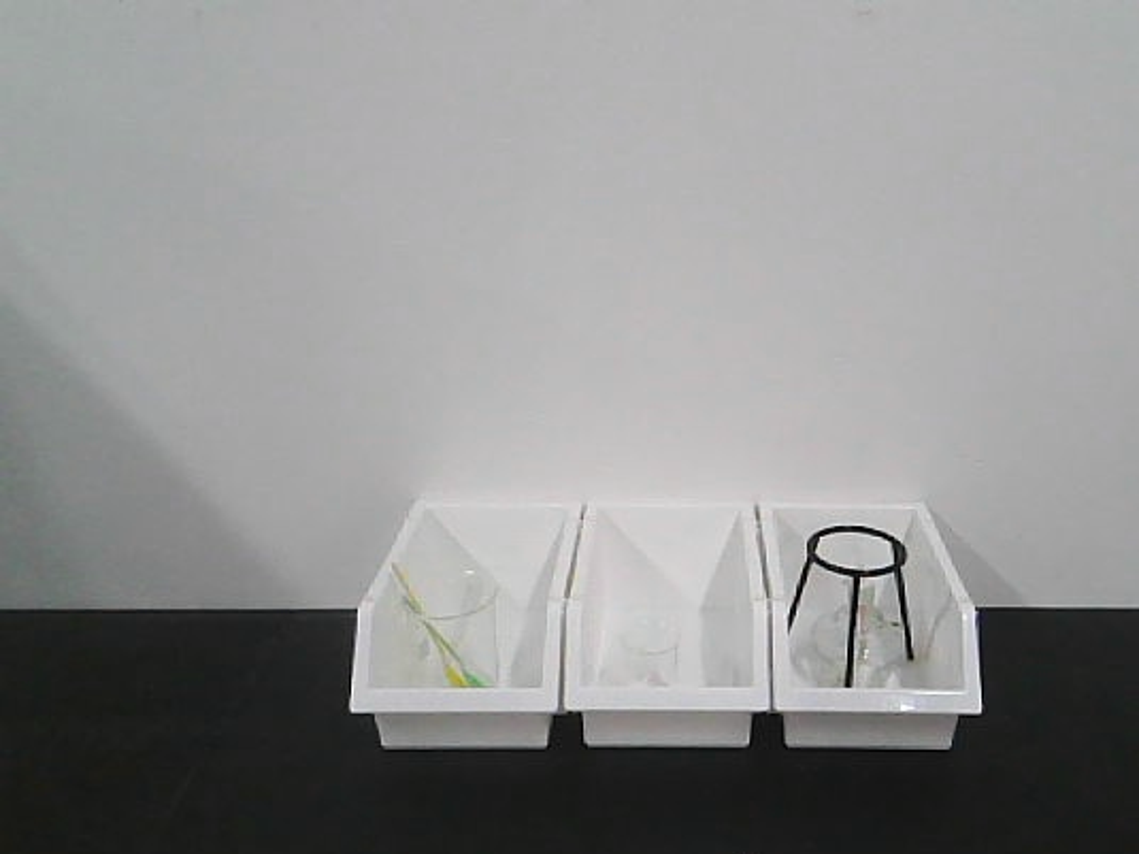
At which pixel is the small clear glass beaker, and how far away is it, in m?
(652, 646), 0.931 m
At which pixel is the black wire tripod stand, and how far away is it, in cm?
(888, 569), 97.0 cm
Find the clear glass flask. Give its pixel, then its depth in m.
(880, 635), 0.900 m
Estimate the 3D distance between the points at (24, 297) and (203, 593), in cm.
30.5
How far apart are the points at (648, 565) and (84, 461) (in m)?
0.52
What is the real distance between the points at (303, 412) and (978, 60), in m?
0.64
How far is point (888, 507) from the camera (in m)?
0.95
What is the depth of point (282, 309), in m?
0.90
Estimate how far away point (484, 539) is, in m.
0.97
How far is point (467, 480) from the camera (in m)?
0.96
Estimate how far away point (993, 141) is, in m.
0.85
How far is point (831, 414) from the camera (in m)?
0.93
